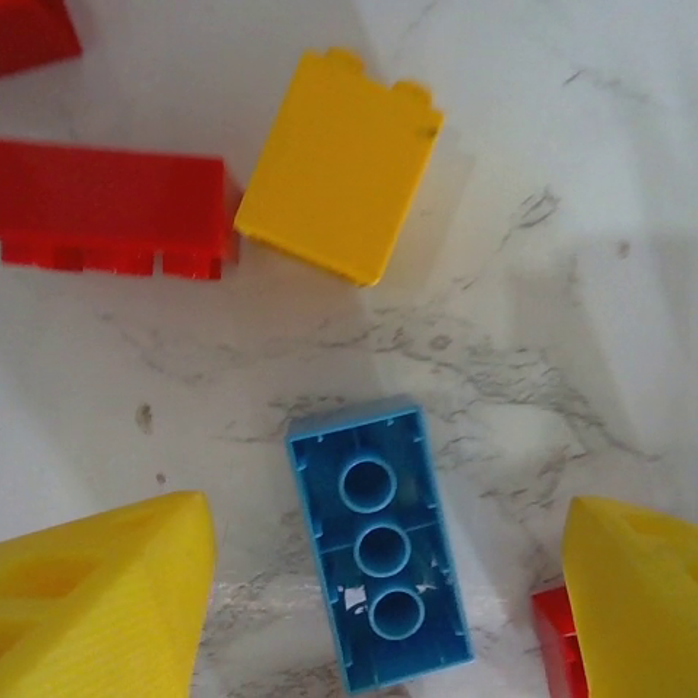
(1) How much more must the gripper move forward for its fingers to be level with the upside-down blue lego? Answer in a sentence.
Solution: Projected onto the approach axis, the distance from the fingertips to the upside-down blue lego comes to 27 millimeters.
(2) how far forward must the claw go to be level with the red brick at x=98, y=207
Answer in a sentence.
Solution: Looking down the gripper's axis, the fingertips are behind the red brick at x=98, y=207 by 40 millimeters.
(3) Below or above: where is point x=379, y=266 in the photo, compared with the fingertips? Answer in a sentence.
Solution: In the photo, point x=379, y=266 is above the fingertips.
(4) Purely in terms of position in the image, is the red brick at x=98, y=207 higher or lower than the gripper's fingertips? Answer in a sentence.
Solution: In the image, the red brick at x=98, y=207 appears higher than the gripper's fingertips.
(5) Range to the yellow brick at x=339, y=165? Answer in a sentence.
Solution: Judging by eye, the yellow brick at x=339, y=165 is 115 millimeters from the camera.
